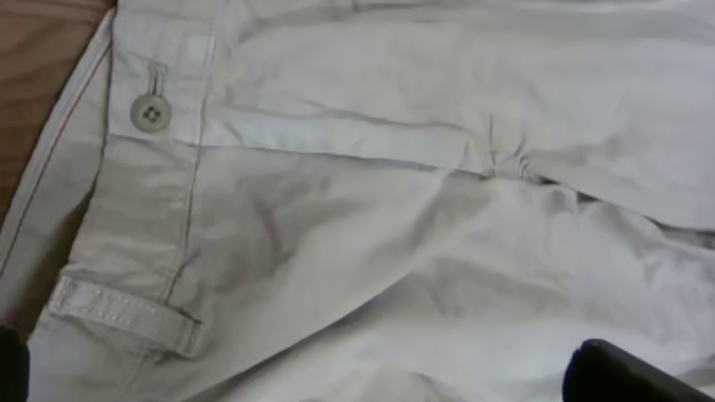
<question>How far away does point (x=169, y=104) sit from the point where this was shot? No need to be exact. Reply in plain English.</question>
<answer>Estimated at 25 cm.</answer>
<question>Compute the depth of point (x=132, y=197) in camera coordinates. No need to be exact. Reply in plain English.</question>
<answer>Close to 24 cm.</answer>
<question>Which one is more in the foreground, point (x=680, y=262) or the buttoned waistband near (x=150, y=113)? Reply in plain English.</question>
<answer>The buttoned waistband near (x=150, y=113) sits closer.</answer>
<question>From where this photo was taken, how far away is point (x=180, y=46)? No need to be exact. Reply in plain English.</question>
<answer>Looks like 24 cm.</answer>
<question>Point (x=88, y=220) — depth? No need to be exact. Reply in plain English.</question>
<answer>I'd estimate 23 cm.</answer>
